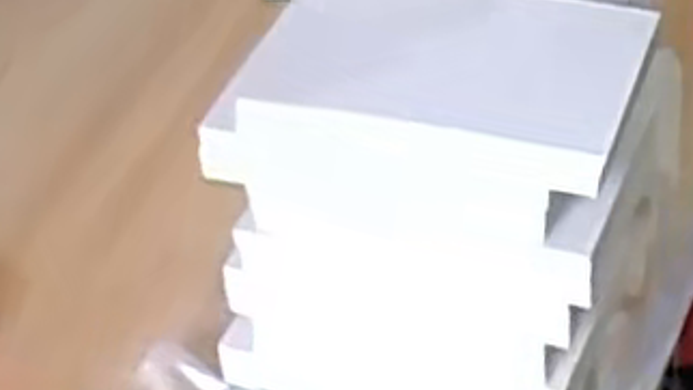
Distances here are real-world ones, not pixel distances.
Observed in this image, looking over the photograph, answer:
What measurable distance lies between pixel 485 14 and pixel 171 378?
0.732 ft

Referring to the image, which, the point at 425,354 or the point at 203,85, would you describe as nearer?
the point at 425,354

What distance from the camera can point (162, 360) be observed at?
679 millimetres

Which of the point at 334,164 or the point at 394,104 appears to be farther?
the point at 394,104

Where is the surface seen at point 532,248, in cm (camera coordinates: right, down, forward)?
(6.7, 1.9, 53.1)

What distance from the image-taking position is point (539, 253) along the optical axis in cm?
53.0

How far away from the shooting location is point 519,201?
1.703 feet

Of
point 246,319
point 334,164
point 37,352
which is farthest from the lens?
point 37,352

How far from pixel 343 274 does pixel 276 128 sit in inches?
2.87

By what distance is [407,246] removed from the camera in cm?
55.7

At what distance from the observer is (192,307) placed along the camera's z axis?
0.704 meters

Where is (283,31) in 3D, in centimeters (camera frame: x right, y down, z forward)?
(-2.7, -6.9, 61.9)

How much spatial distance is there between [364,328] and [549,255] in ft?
0.325

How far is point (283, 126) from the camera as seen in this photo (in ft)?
1.764

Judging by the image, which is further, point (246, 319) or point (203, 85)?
point (203, 85)

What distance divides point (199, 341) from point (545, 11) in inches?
9.42

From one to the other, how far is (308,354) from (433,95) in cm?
12.4

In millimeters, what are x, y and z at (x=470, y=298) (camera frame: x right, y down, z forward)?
(47, 39, 562)

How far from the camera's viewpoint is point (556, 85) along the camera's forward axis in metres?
0.614

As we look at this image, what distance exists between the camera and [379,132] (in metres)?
0.521

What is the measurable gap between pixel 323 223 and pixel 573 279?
99 mm

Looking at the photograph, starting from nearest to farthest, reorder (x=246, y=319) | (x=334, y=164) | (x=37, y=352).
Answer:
(x=334, y=164), (x=246, y=319), (x=37, y=352)

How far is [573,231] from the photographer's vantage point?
1.701 ft
